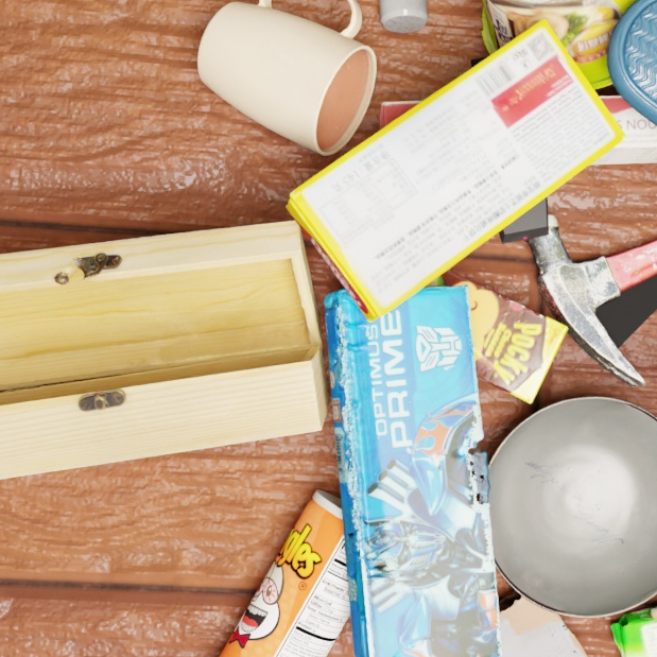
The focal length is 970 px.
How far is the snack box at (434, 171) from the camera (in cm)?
60.5
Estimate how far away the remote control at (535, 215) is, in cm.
64.6
